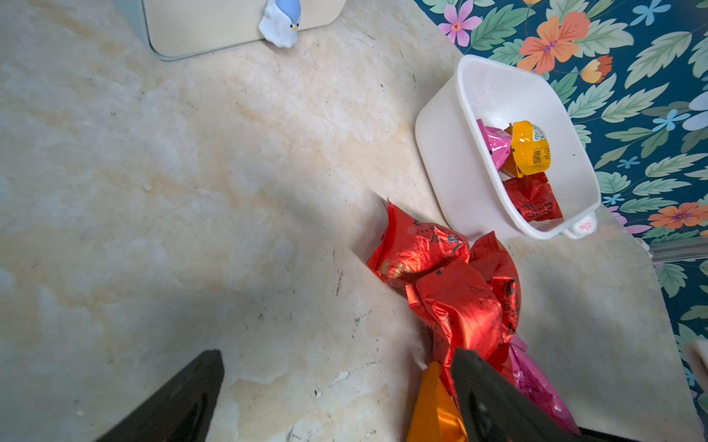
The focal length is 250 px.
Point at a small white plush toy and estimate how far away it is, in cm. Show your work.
Pixel: (278, 23)
Opposite edges: (261, 20), (298, 24)
Apparent size = √((298 − 261)² + (24 − 20)²) = 37 px
Real size ≈ 2.6 cm
Distance from the camera = focal length × real size / apparent size = 250 × 2.6 / 37 = 17.6 cm
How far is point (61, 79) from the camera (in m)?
0.128
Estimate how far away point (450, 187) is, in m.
0.228
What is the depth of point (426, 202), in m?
0.240
